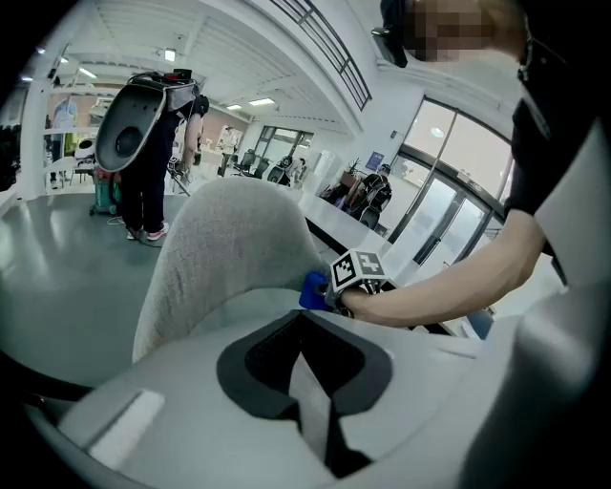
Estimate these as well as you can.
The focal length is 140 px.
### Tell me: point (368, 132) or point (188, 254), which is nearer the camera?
point (188, 254)

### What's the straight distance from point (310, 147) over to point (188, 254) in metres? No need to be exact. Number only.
4.7

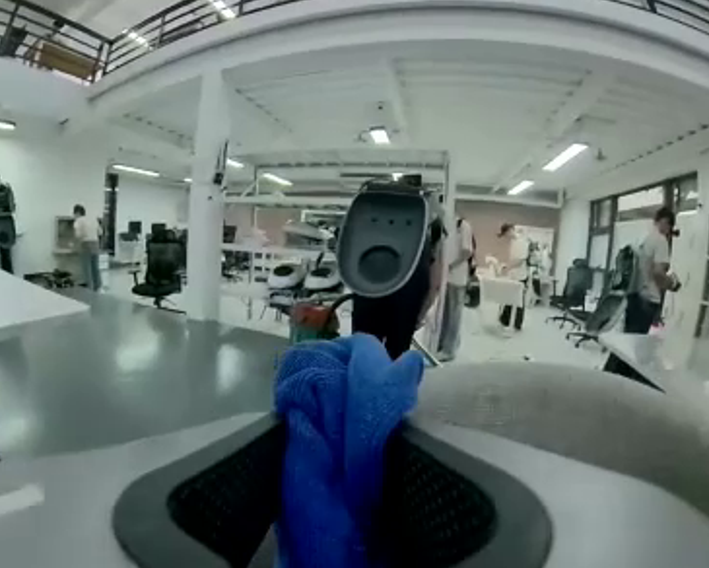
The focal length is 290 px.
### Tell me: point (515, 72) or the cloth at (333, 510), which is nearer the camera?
cloth at (333, 510)

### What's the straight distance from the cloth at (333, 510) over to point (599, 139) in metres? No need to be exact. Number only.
4.9

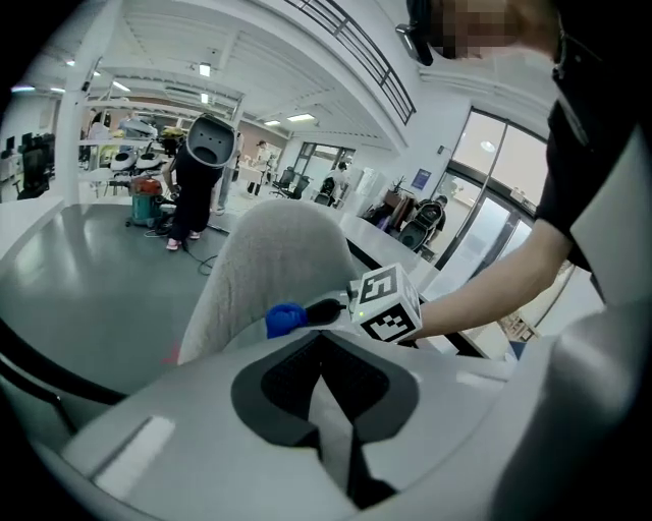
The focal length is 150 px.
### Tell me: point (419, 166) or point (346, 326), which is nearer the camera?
point (346, 326)

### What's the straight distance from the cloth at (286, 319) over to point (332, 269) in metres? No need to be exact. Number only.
0.2

